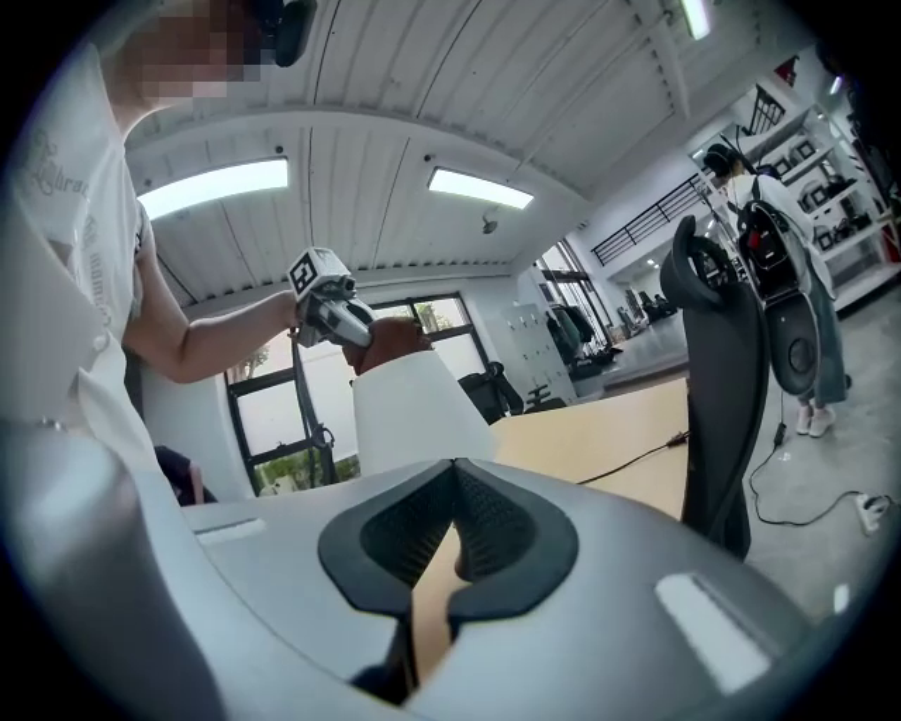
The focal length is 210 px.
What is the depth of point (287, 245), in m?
1.643
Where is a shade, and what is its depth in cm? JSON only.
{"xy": [417, 409], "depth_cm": 25.3}
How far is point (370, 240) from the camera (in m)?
2.107
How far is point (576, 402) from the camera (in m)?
2.918
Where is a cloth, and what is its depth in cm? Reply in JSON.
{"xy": [387, 341], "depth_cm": 30.1}
